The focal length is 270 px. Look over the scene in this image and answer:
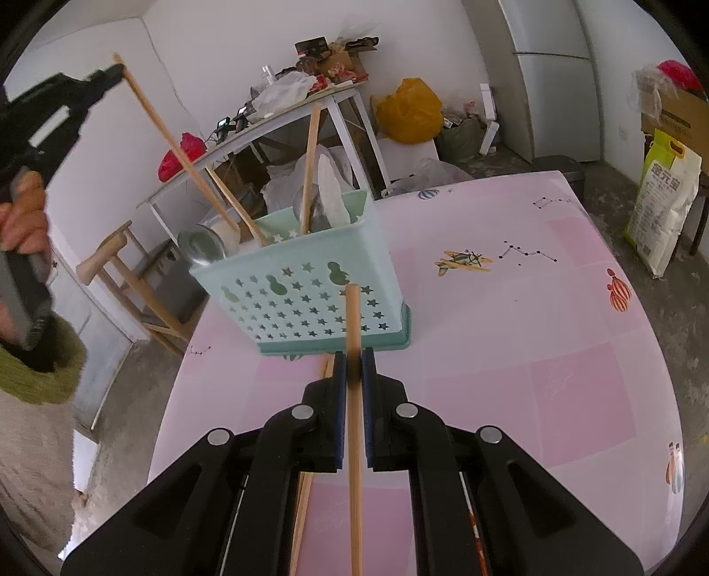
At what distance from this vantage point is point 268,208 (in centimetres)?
137.5

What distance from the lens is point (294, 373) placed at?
28.8 cm

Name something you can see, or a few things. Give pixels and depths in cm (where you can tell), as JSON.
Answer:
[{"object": "basket", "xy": [310, 292], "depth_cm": 23.0}, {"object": "refrigerator", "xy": [550, 75]}, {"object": "green-cuffed sleeve", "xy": [39, 377]}, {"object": "side table", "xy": [266, 128], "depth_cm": 79.4}, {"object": "stool", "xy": [111, 261]}]

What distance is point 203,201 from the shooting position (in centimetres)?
201.2

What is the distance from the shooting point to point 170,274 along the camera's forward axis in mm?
883

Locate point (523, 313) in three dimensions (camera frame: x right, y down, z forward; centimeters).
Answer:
(17.2, 2.0, 23.3)

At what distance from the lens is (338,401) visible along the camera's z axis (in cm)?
8.5

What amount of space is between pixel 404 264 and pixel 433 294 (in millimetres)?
70

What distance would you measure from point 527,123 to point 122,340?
3.076 m

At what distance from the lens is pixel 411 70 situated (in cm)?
142.1

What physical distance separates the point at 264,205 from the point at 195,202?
1060 millimetres

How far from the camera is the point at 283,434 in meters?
0.068

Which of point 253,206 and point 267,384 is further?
point 253,206

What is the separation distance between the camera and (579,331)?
190mm

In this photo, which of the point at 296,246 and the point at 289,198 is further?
the point at 289,198

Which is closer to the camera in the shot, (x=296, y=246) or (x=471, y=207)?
(x=296, y=246)

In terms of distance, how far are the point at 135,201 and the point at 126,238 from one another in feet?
5.236

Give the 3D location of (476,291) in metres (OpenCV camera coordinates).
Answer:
(0.137, -0.001, 0.277)
